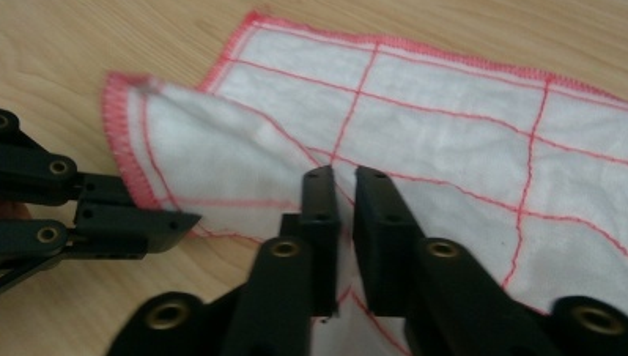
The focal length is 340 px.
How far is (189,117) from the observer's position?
0.336 ft

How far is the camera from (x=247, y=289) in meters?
0.06

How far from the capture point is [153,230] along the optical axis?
0.12 metres

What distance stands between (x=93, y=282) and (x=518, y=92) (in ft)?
0.79

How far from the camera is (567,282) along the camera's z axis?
0.468 feet

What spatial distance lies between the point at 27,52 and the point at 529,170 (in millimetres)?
333

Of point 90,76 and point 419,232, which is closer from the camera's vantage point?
point 419,232

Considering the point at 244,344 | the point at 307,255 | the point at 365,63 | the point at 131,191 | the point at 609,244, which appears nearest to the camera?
the point at 244,344

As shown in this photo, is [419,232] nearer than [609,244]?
Yes

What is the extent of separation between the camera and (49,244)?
0.10m

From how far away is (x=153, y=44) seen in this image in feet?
0.77

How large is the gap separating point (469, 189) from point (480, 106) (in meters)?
0.05

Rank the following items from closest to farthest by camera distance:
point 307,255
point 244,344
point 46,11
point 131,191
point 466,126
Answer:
point 244,344 < point 307,255 < point 131,191 < point 466,126 < point 46,11

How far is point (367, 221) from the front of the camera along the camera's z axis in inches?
3.34

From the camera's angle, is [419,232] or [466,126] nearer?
[419,232]

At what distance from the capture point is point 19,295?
0.16 metres

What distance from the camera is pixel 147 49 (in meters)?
0.23

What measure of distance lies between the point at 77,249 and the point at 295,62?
158 mm

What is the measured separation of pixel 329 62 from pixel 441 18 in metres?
0.08

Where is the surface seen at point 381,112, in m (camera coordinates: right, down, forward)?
(0.038, -0.036, 0.192)

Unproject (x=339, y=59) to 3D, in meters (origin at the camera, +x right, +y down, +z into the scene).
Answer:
(0.016, -0.074, 0.214)

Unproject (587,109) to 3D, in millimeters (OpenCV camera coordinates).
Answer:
(146, -36, 183)

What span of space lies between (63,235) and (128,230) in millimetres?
18
